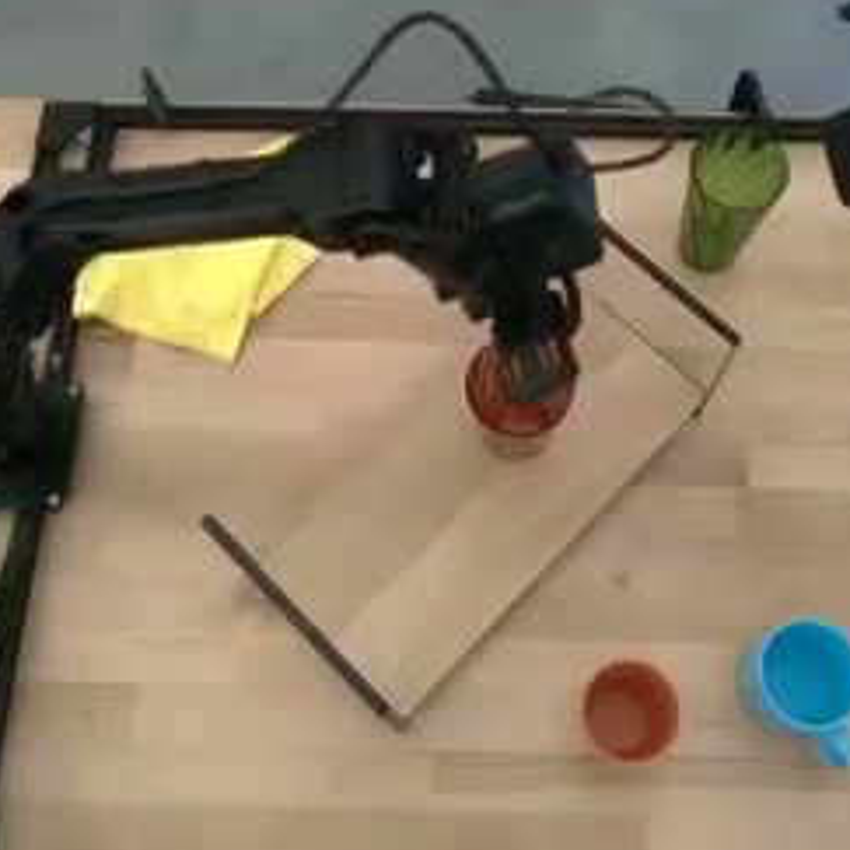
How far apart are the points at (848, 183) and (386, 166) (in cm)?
29.9
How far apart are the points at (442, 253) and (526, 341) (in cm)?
9.5
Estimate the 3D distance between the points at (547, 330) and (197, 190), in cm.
24.6
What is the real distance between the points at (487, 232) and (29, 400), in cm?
46.1
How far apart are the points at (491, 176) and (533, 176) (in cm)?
2.5
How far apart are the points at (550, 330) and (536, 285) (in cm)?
3.3
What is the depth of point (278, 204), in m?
0.647
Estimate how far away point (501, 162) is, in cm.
66.0
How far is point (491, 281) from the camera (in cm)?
74.3
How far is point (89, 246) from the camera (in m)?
0.658
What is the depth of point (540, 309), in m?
0.773
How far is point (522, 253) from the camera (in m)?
0.743
